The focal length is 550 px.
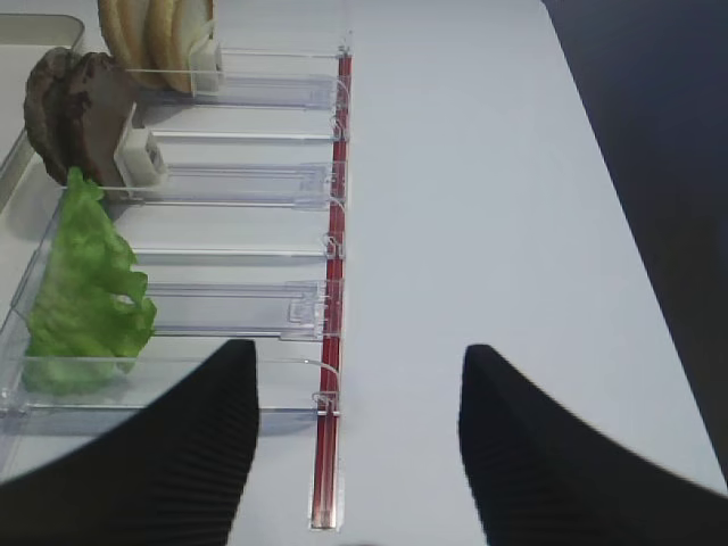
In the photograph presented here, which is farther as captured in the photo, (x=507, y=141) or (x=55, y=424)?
(x=507, y=141)

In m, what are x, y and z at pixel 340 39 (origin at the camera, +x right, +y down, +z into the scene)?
(-0.025, -0.201, 0.518)

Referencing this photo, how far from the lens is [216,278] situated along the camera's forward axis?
0.35 meters

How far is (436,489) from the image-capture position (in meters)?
0.28

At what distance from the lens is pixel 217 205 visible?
390 mm

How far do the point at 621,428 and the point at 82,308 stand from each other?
11.43 inches

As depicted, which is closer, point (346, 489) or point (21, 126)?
point (346, 489)

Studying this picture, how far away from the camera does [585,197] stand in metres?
0.40

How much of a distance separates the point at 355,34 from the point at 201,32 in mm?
151

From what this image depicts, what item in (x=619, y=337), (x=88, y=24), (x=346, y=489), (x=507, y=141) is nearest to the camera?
(x=346, y=489)

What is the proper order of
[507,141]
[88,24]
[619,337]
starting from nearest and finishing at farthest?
[619,337], [507,141], [88,24]

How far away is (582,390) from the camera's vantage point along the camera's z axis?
0.31 m

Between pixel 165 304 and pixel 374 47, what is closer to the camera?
pixel 165 304

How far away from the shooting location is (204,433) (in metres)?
0.09

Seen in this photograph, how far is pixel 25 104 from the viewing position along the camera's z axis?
1.061ft

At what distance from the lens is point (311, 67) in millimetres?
488

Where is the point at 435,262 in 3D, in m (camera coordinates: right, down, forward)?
(0.044, 0.004, 0.362)

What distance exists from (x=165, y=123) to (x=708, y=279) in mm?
889

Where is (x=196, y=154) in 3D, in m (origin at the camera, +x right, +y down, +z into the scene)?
(-0.130, -0.077, 0.423)

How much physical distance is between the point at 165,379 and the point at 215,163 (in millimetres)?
173

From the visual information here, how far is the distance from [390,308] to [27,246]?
0.799 feet

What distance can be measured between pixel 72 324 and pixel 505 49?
16.59 inches

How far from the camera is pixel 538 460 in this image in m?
0.08
